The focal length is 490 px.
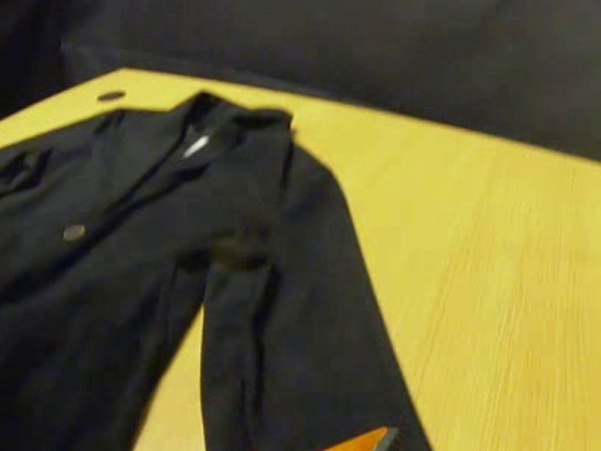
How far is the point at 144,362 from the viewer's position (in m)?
0.34

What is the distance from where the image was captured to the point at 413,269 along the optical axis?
0.40 metres

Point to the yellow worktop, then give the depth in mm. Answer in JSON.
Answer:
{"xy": [533, 318], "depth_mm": 332}

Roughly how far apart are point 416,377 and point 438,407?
2.9 centimetres

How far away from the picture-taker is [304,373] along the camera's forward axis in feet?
1.03

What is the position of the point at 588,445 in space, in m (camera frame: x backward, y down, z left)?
(-0.229, 0.154, -0.162)

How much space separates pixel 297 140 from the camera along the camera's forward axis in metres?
0.65

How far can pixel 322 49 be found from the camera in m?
0.87

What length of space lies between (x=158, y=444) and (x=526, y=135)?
711 millimetres

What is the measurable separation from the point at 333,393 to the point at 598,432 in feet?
0.57

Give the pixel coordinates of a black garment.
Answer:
(58, 301)

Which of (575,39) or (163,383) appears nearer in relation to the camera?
(163,383)

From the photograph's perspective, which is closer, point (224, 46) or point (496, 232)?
point (496, 232)

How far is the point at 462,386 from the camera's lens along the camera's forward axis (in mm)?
284

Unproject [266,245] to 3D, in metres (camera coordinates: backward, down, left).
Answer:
(-0.443, 0.019, 0.031)

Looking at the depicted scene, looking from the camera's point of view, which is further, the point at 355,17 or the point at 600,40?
the point at 355,17

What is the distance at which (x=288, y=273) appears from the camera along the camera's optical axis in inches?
16.10

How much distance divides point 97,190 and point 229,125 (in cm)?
20.3

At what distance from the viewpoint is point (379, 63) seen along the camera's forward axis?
81.9 centimetres
